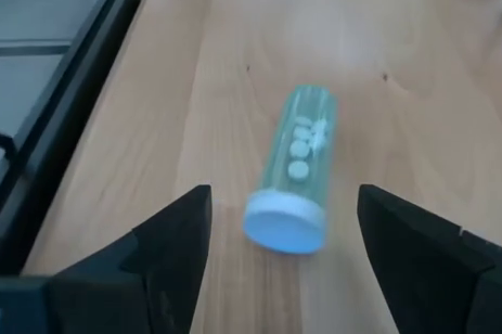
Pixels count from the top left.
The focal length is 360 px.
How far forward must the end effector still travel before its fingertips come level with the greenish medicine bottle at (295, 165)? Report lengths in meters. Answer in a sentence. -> Moving straight along its axis, the tool tip reaches the level of the greenish medicine bottle at (295, 165) after 0.015 meters.
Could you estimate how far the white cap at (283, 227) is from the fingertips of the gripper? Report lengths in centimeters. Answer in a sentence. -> From the end effector fingertips to the white cap at (283, 227) it is 1.0 centimeters.
